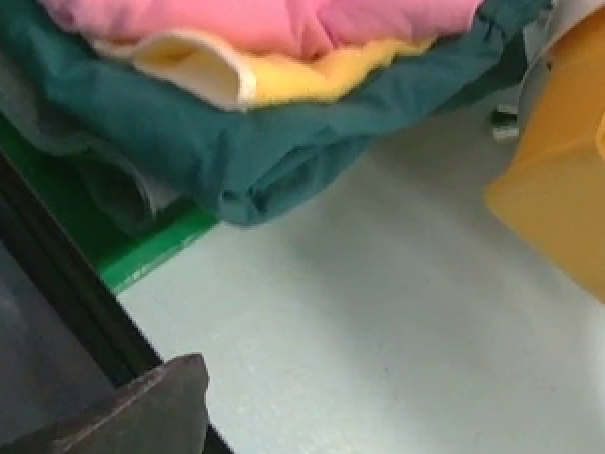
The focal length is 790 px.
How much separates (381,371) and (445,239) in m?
0.10

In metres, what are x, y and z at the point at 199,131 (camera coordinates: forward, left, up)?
(0.321, 0.039, 0.037)

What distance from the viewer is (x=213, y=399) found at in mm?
402

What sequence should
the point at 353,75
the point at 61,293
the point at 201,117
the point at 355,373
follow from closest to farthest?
1. the point at 61,293
2. the point at 201,117
3. the point at 353,75
4. the point at 355,373

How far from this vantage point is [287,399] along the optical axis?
0.42 metres

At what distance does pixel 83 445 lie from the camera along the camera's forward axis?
0.10 meters

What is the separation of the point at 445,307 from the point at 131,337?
0.24 m

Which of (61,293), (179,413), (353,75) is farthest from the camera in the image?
(353,75)

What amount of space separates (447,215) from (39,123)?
243mm

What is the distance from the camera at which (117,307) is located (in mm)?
281

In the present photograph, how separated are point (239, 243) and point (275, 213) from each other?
7.4cm

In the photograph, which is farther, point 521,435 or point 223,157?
point 521,435

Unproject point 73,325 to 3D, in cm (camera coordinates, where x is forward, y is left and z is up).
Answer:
(28.4, 7.7, -3.4)

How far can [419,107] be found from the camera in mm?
383

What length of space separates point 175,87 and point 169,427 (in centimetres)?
22.5

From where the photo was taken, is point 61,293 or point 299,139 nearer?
point 61,293

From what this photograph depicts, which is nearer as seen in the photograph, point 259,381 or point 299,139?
point 299,139

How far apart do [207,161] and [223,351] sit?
12.8cm

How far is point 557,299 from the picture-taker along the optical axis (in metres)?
0.52

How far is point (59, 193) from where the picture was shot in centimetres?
38.3

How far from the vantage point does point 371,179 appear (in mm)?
478

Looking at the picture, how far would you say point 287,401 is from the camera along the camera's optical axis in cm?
41.7

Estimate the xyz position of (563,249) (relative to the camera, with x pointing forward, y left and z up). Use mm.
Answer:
(374, -129, -11)
